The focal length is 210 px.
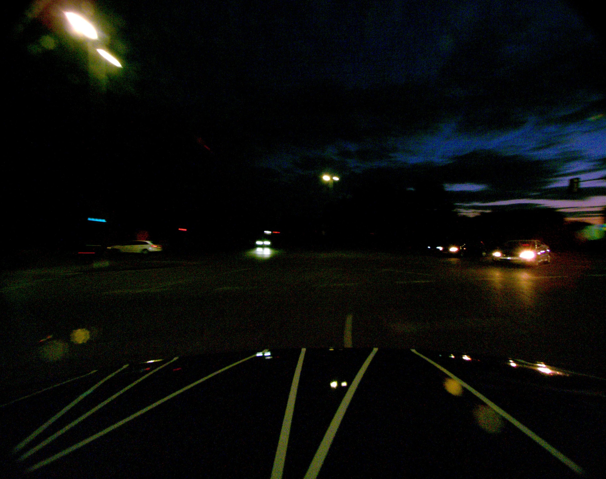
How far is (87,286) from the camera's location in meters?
7.60

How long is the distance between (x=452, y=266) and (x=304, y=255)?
488 inches

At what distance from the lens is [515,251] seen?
1214cm

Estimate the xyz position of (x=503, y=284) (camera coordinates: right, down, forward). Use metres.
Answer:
(7.36, 1.57, 7.84)

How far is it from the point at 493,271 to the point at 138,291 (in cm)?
1510

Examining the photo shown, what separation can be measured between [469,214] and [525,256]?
140 ft

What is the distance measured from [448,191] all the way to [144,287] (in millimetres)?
45011

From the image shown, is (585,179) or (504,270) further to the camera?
(585,179)

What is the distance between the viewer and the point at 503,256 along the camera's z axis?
1247cm

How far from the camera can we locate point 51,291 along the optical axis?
680 centimetres

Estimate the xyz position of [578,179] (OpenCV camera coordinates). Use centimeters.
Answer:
(2370, -538, 1834)

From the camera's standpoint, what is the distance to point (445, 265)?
12.9 m

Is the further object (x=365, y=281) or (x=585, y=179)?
(x=585, y=179)

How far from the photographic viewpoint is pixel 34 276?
9272 mm

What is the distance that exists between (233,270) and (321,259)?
7.30 metres

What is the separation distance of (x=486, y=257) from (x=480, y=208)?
3630 centimetres

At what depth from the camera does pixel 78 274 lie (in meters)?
9.69

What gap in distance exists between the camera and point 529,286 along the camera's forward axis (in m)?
7.42

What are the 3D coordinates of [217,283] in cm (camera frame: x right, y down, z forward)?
(-334, 158, 815)

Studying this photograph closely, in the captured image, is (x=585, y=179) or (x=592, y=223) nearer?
(x=585, y=179)

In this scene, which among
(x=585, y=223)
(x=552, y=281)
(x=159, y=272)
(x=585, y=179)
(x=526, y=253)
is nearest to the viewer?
(x=552, y=281)

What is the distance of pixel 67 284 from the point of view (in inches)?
308

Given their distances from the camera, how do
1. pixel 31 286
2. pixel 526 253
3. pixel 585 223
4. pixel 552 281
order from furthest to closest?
pixel 585 223
pixel 526 253
pixel 552 281
pixel 31 286
